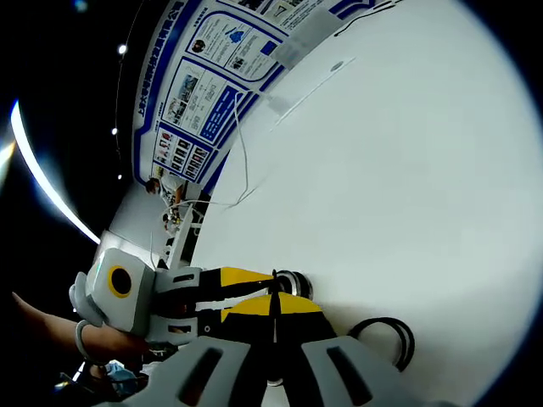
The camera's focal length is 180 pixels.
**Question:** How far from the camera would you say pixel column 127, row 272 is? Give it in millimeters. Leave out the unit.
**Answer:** 115

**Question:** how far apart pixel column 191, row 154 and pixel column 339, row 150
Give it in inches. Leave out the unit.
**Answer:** 125.3

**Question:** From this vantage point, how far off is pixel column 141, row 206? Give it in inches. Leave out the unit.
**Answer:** 136.2

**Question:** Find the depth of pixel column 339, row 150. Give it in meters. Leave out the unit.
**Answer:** 0.182

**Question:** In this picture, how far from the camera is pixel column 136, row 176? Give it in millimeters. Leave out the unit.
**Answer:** 3376

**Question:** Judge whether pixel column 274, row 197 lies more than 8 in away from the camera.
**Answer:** Yes

